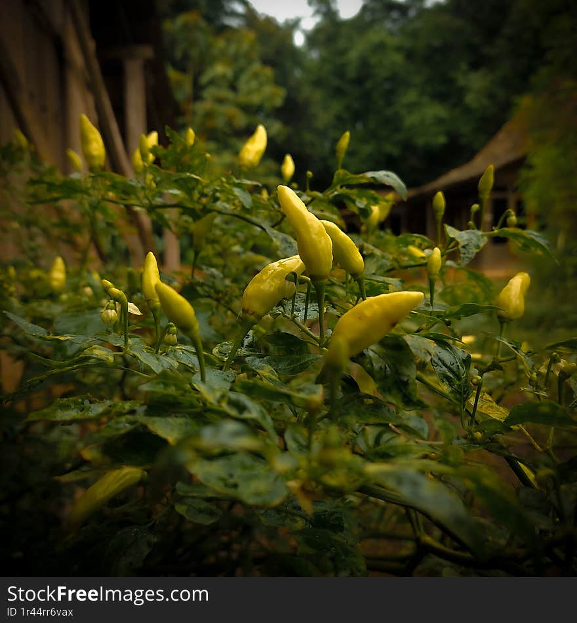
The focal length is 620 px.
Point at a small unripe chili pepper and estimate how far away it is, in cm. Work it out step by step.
Pixel: (373, 320)
Edge pixels: (327, 353), (421, 292)
Size in pixels = √((421 - 327)² + (353 - 292)²) = 112 px
Actual size ≈ 3.6 cm
Depth = focal length · actual size / size in pixels = 620 · 3.6 / 112 = 19.9 cm
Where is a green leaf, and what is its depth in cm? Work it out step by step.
Pixel: (431, 501)
Edge pixels: (374, 463), (483, 542)
Size in pixels = √((483 - 374)² + (542 - 463)²) = 135 px
Actual size ≈ 4.0 cm
Depth = focal length · actual size / size in pixels = 620 · 4.0 / 135 = 18.4 cm
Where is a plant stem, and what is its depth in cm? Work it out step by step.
Pixel: (320, 307)
Edge pixels: (320, 279), (322, 345)
Size in pixels = √((322 - 320)² + (345 - 279)²) = 66 px
Actual size ≈ 2.2 cm
Depth = focal length · actual size / size in pixels = 620 · 2.2 / 66 = 20.7 cm
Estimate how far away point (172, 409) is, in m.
0.196
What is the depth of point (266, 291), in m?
0.206
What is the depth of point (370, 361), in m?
0.205
